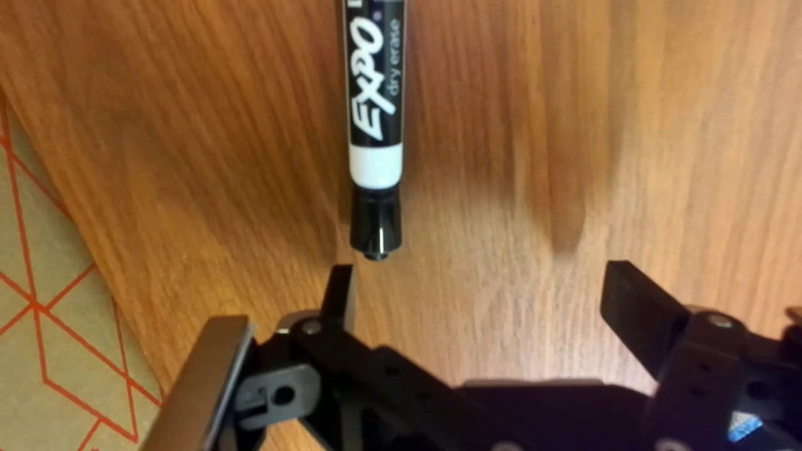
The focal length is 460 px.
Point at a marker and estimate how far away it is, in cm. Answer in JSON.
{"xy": [371, 161], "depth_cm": 14.5}
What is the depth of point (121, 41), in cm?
14.3
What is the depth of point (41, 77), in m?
0.15
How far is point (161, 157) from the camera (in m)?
0.16
